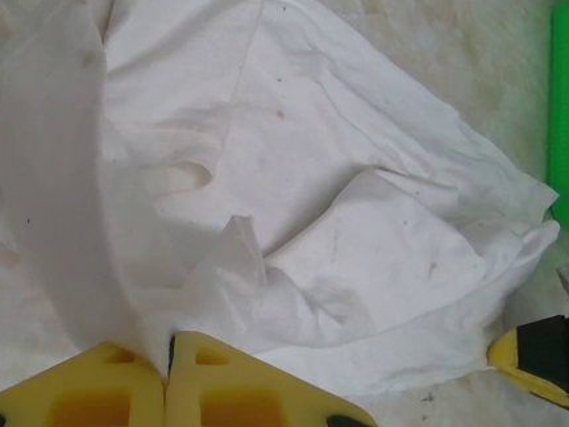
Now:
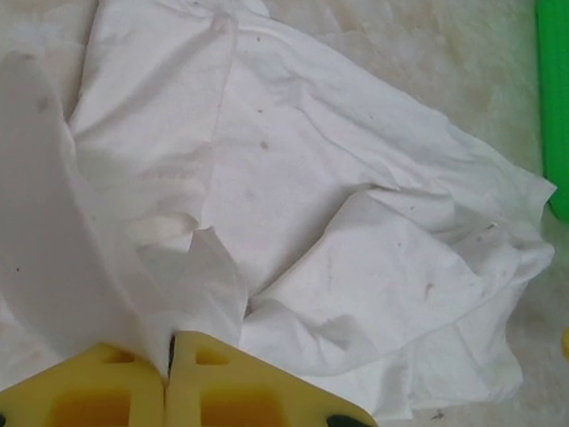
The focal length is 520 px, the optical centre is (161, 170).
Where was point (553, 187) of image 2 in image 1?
[556, 195]
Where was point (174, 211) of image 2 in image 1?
[189, 161]
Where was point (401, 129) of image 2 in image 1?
[413, 116]
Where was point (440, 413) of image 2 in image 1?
[431, 395]
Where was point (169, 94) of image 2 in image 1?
[194, 51]
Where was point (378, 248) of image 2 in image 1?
[386, 225]
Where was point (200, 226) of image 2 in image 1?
[215, 184]
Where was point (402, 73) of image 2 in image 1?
[419, 61]
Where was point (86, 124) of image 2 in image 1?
[112, 70]
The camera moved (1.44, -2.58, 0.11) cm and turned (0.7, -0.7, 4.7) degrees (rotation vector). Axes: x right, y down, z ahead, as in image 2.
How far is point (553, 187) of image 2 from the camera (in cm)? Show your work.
Same point in image 1: (556, 195)
Lens distortion: too large to triangulate
Estimated depth: about 56.0 cm
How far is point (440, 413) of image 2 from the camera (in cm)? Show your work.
Same point in image 1: (431, 395)
Lens distortion: small
With the camera's turn undone = (431, 395) rotated by (-0.7, 0.7, -4.7) degrees = (459, 381)
Shift in y = 381 - 413 = -32 px
Pixels from centre = 381 - 170 = 211 px
Depth = (focal length * move down - pixels from centre * move ahead) / shift = (520 * (-2.58) - 211 * 0.11) / (-32) = (-1341.6 - 23.21) / (-32) = -1364.81 / (-32) = 42.7 cm
